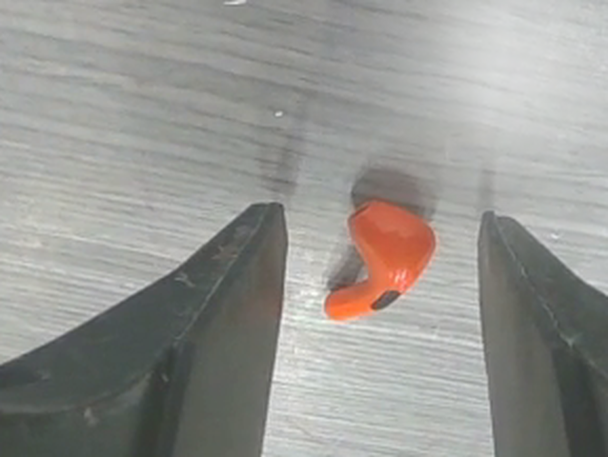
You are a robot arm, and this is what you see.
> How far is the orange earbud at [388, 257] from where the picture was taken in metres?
About 0.148m.
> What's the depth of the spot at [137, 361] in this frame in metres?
About 0.082m.
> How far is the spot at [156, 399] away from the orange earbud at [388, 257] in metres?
About 0.081m.
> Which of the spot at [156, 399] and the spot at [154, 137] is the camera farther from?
The spot at [154, 137].
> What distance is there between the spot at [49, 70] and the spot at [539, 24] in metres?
About 0.083m.
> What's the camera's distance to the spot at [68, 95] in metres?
About 0.146m.
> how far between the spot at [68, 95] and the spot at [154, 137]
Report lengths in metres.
About 0.016m.
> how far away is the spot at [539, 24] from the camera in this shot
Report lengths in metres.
About 0.127m.
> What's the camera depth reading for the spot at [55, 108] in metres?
About 0.148m.
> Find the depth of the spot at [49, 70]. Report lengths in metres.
About 0.143m.
